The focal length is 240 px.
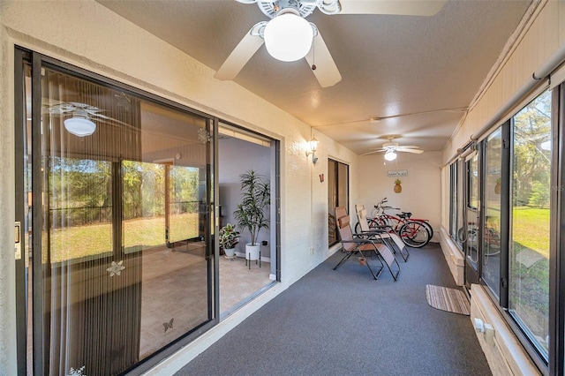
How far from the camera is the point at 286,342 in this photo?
2189mm

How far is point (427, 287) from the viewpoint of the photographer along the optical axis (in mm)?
3389

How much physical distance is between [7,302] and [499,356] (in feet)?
9.58

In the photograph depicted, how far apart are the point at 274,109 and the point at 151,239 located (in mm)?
2136

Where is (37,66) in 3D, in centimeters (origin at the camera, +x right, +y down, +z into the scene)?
(-128, -64, 126)

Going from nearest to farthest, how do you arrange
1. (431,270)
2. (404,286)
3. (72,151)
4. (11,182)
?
(11,182) < (72,151) < (404,286) < (431,270)

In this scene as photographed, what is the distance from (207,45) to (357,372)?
8.95 feet

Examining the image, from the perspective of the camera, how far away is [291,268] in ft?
11.6

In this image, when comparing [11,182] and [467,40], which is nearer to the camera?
[11,182]

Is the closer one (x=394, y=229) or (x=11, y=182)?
(x=11, y=182)

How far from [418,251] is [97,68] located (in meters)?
6.18

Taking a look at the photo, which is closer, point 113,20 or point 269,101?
point 113,20

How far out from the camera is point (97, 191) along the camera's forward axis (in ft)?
4.92

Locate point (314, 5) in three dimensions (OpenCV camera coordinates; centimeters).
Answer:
(14, -82, 108)

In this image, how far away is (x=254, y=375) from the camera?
1.80 m

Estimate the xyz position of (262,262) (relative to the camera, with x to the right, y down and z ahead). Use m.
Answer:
(-0.38, 1.41, 4.56)

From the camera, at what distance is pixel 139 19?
155cm

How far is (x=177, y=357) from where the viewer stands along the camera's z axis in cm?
187

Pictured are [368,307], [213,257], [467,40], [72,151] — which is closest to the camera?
[72,151]

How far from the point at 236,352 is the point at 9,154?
6.63 ft

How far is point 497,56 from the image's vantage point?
192 cm

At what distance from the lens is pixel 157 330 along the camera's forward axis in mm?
1857

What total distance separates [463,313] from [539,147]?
205 cm
